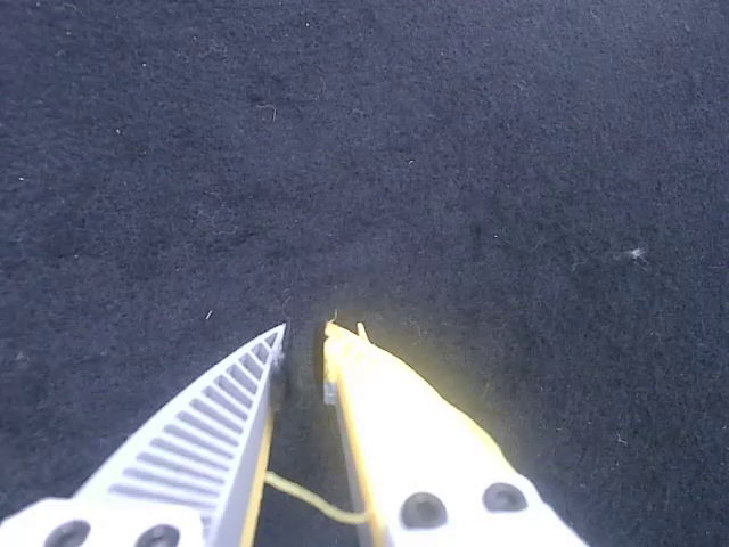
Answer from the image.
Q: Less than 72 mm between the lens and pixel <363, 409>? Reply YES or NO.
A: NO
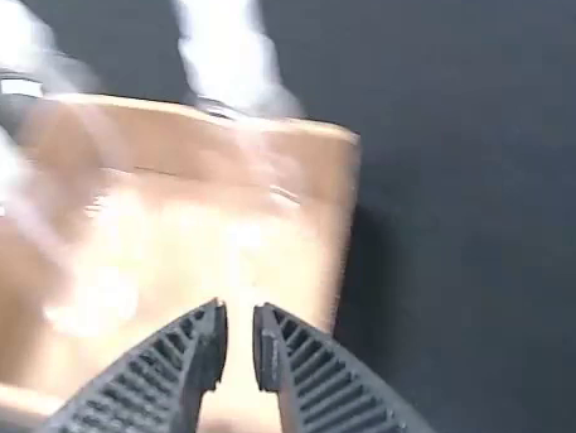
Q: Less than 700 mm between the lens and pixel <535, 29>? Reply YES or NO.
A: YES
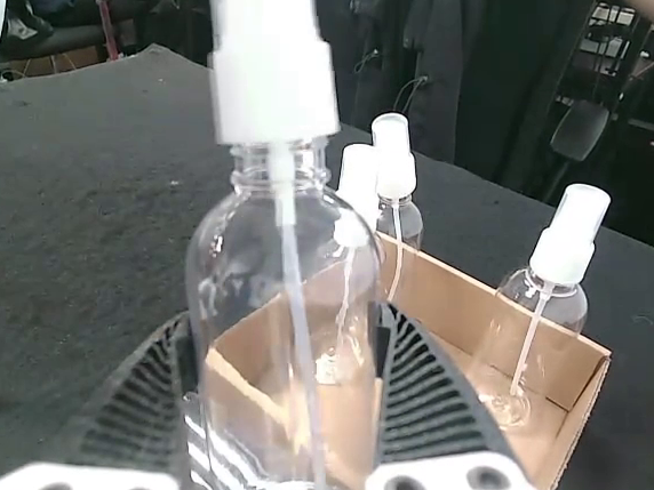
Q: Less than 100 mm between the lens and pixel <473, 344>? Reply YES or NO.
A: NO
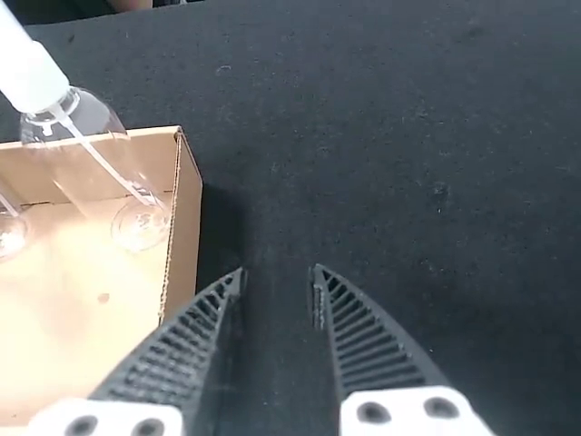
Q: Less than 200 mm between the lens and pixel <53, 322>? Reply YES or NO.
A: NO
